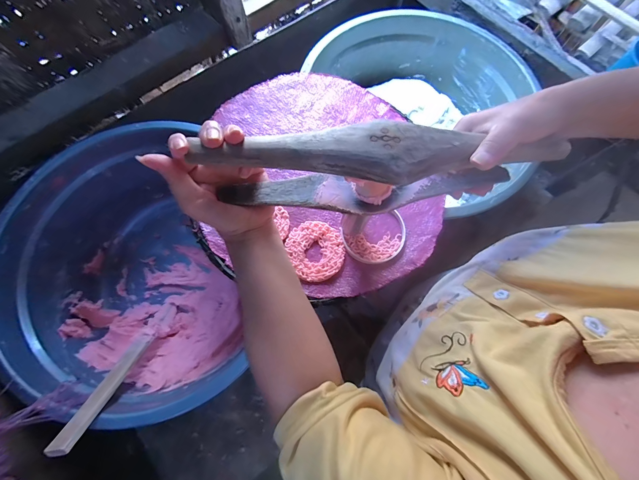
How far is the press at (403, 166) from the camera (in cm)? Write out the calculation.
Endpoints: (185, 154), (569, 152)
Actual span ≈ 35.5 cm
Span in the image = √((569 − 185)² + (154 − 152)²) = 384 px
Focal length ≈ 280 px
Distance = focal length × actual span ÷ span in the image = 280 × 35.5 ÷ 384 = 25.9 cm
